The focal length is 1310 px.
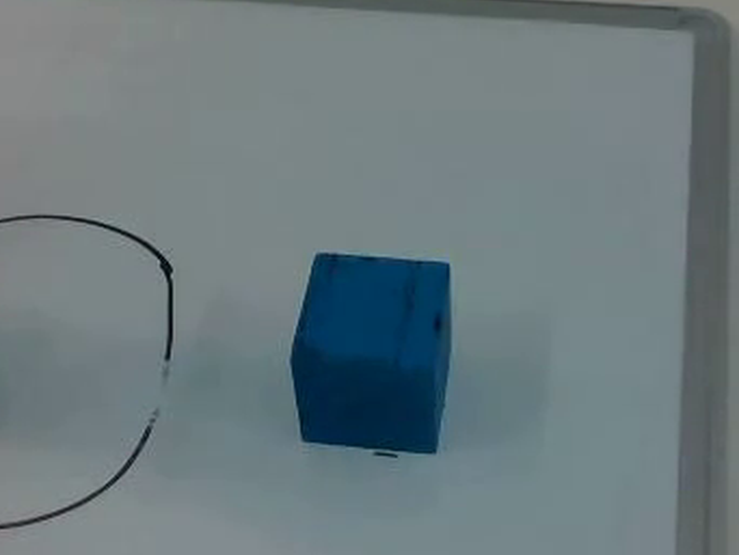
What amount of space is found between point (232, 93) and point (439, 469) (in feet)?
0.780

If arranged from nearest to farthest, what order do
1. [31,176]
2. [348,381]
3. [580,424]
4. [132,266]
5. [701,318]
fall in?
[348,381], [580,424], [701,318], [132,266], [31,176]

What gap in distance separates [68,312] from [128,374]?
0.145 ft

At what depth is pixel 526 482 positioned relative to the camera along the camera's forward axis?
1.494 ft

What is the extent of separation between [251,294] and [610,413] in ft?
0.495

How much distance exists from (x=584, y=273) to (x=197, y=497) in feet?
0.592

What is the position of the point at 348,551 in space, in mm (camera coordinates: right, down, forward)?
(-7, 93, 439)

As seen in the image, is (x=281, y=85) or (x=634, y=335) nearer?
(x=634, y=335)

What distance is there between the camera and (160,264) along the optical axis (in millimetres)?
544

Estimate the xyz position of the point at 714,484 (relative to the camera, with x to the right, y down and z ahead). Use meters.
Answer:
(0.120, 0.072, 0.452)

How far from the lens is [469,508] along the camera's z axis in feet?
1.473

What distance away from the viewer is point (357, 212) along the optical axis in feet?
1.836

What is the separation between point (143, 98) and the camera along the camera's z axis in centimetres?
62.2

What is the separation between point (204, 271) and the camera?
1.769ft

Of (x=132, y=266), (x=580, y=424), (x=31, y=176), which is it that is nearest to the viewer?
(x=580, y=424)

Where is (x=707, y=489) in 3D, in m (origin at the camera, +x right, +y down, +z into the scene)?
(0.117, 0.074, 0.451)

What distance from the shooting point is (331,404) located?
452 millimetres

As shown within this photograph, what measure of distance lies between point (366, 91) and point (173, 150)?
0.093 m

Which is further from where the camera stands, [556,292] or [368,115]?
[368,115]

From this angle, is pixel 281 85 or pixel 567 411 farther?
pixel 281 85

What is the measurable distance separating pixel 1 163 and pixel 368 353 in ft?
0.788

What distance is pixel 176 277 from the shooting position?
537 mm

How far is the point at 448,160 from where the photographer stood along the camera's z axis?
0.580 metres
